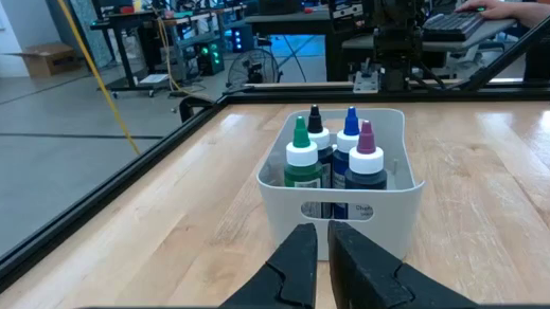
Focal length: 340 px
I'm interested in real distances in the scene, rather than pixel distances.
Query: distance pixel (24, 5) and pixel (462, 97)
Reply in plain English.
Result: Pixel (462, 97) lies at a distance from pixel (24, 5) of about 6.28 meters.
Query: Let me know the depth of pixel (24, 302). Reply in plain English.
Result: The camera is separated from pixel (24, 302) by 0.31 meters.
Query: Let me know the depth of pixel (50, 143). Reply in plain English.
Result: Pixel (50, 143) lies at roughly 3.08 meters from the camera.
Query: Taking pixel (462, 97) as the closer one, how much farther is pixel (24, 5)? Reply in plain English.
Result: The distance from the camera to pixel (24, 5) minus the distance to pixel (462, 97) comes out to 4.43 meters.
